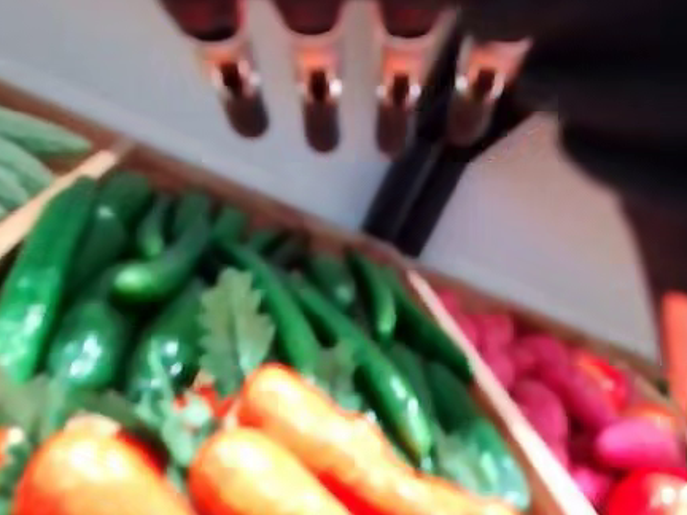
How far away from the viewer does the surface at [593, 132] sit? 86 mm
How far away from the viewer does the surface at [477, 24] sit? 69 mm
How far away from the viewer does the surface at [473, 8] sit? 66 mm
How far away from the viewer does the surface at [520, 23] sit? 63 mm
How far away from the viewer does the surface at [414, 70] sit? 147 mm
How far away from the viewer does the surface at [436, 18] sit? 115 mm
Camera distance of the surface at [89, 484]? 75 mm
